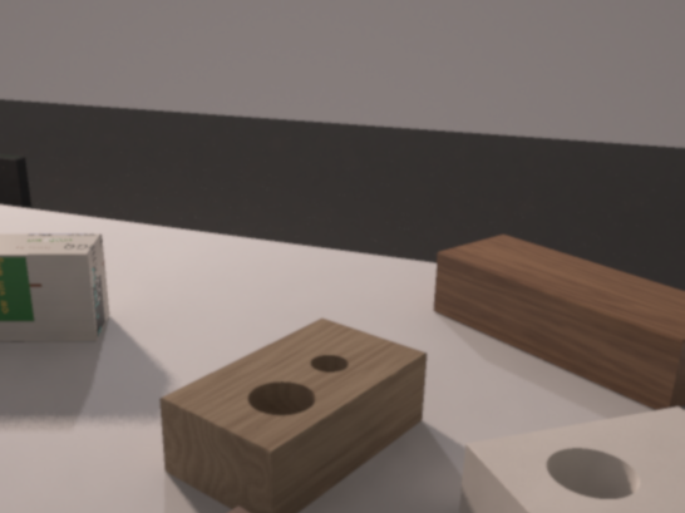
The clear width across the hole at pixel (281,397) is 26 millimetres.
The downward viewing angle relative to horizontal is 19 degrees.
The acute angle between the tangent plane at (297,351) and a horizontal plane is 0 degrees.
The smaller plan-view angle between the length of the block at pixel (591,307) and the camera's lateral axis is 51 degrees.
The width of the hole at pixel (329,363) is 16 millimetres.
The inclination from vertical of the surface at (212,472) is 0 degrees.
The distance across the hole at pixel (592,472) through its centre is 29 millimetres.
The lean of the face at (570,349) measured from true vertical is 0 degrees.
